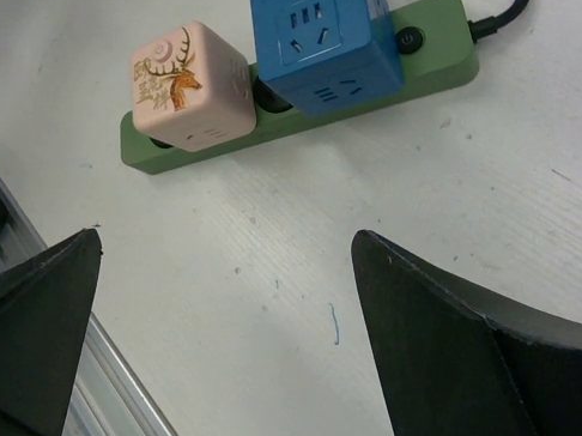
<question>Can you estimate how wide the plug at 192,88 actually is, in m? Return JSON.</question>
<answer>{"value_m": 0.074}</answer>
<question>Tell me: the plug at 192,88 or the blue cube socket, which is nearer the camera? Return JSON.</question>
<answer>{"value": "blue cube socket"}</answer>
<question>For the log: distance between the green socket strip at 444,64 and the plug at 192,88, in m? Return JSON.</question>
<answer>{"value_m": 0.136}</answer>
